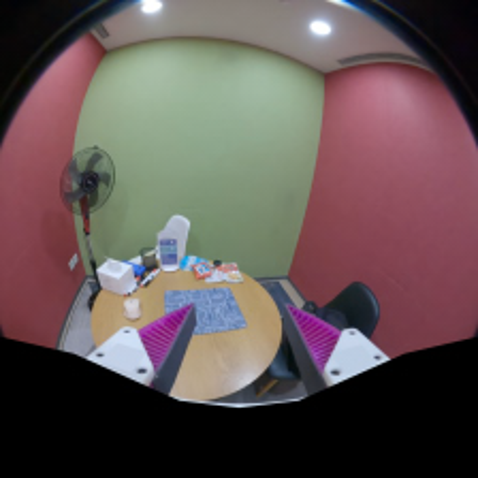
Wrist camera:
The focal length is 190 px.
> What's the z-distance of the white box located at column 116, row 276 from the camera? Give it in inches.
~25 inches
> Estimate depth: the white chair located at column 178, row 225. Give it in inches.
~54 inches
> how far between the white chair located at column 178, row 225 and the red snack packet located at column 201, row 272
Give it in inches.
~24 inches
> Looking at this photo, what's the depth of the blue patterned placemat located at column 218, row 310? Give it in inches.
~28 inches
